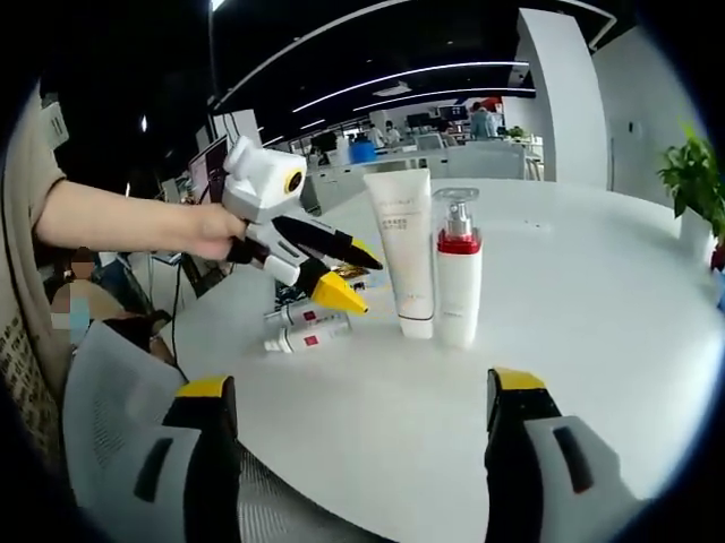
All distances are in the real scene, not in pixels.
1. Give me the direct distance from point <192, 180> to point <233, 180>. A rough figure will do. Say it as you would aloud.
Thirty-one inches
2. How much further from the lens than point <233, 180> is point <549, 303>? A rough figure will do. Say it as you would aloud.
Two inches
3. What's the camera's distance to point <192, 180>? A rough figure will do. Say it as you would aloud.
Twenty-seven inches
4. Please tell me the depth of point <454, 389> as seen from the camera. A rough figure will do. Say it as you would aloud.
Eight inches
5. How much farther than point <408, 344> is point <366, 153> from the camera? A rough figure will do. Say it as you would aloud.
Ninety-six inches
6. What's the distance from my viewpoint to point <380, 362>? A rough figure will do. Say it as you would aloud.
Ten inches
